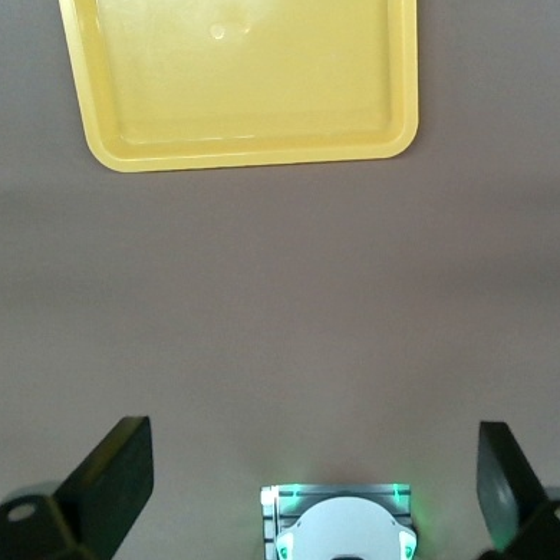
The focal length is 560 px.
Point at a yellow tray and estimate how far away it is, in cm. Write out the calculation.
Position in the image: (239, 19)
Edges: (65, 27), (417, 23)
Apparent size = √((417 - 65)² + (27 - 23)²) = 352 px
True size ≈ 33.5 cm
Distance = focal length × true size / apparent size = 560 × 33.5 / 352 = 53.3 cm
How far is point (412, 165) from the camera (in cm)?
59.5
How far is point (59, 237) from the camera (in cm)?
61.3
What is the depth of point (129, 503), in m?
0.136
